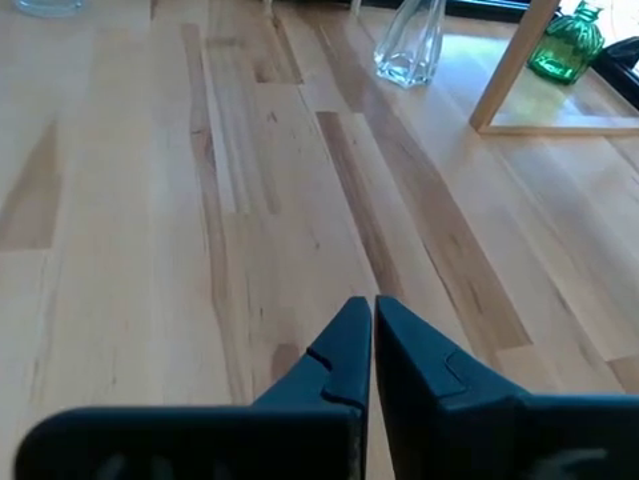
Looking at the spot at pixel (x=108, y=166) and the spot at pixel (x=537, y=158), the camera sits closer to the spot at pixel (x=108, y=166).
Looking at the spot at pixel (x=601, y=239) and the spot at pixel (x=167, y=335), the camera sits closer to the spot at pixel (x=167, y=335).
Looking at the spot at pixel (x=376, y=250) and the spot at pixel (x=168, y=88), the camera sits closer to the spot at pixel (x=376, y=250).
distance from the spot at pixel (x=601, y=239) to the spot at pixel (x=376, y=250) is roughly 7.7 inches
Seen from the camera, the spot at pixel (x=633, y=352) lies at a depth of 10.7 inches.
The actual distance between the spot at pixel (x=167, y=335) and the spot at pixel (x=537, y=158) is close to 13.8 inches.
